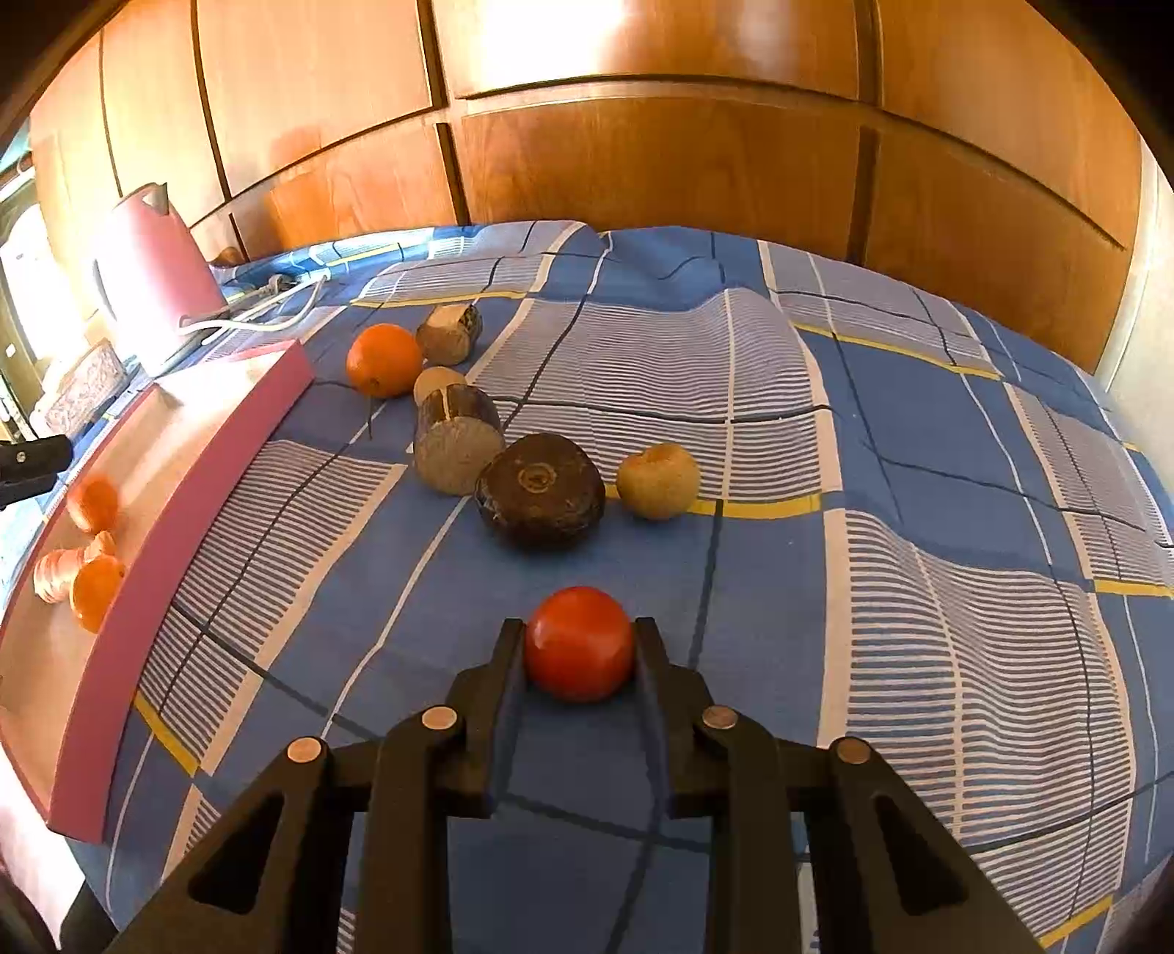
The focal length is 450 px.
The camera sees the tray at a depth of 16.5 cm.
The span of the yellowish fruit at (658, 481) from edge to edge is 2.7 cm.
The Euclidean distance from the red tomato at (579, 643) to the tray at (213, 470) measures 19.3 cm.
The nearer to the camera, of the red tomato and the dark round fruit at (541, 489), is the red tomato.
